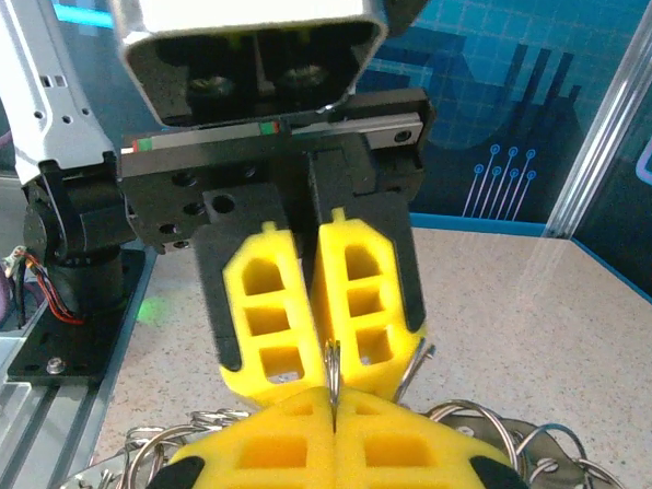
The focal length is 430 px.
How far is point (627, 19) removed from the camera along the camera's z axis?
0.677m

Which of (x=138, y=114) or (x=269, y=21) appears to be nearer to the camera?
(x=269, y=21)

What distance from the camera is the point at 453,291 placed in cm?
56.6

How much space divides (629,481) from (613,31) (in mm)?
670

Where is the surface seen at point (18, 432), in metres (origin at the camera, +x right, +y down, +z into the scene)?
(-0.221, 0.135, 0.304)

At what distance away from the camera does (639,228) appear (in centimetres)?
70.1

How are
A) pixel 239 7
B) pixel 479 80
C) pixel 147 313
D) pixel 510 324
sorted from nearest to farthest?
pixel 239 7 → pixel 147 313 → pixel 510 324 → pixel 479 80

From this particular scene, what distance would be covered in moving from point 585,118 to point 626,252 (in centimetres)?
24.5

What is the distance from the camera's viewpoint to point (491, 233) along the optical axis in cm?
82.8

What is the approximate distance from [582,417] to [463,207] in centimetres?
47.1

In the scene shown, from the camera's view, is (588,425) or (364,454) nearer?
(364,454)

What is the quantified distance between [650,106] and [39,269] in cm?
88.4

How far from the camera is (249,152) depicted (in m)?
0.123

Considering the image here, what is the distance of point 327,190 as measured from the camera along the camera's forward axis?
0.121 m

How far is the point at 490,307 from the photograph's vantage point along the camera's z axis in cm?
54.6

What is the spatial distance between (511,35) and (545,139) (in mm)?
199

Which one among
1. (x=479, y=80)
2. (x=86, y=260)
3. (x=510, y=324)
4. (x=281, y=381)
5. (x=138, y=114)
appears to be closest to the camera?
(x=281, y=381)

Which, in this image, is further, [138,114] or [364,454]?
[138,114]

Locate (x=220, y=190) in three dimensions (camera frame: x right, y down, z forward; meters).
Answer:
(-0.030, -0.015, 0.123)

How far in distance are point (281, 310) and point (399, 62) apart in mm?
640

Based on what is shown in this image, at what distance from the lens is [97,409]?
13.02 inches

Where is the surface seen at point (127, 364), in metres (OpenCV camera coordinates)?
(-0.174, 0.106, 0.373)

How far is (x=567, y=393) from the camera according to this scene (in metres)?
0.432
